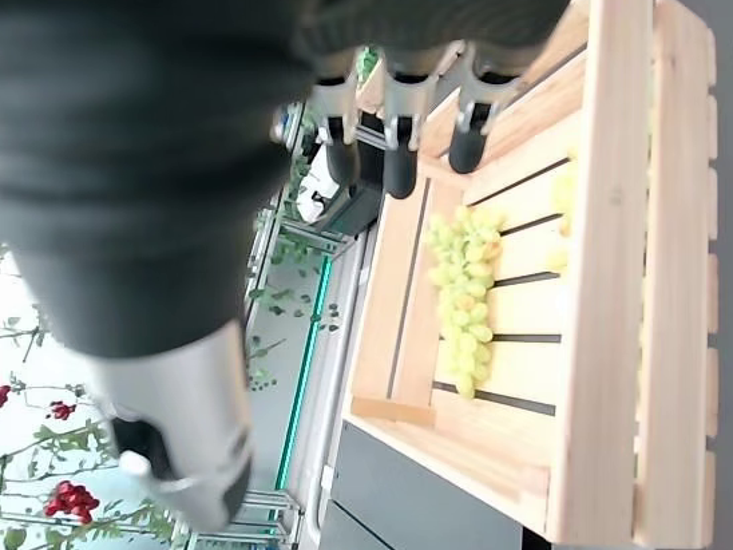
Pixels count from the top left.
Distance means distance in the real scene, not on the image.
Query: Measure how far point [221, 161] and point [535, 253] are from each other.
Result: Approx. 41 cm.
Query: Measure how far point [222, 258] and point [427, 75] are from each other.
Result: Approx. 12 cm.
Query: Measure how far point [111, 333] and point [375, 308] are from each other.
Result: Approx. 46 cm.
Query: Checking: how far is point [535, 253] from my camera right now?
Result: Approx. 43 cm.
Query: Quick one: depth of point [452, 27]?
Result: Approx. 9 cm.
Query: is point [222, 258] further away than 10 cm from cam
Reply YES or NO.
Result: NO.
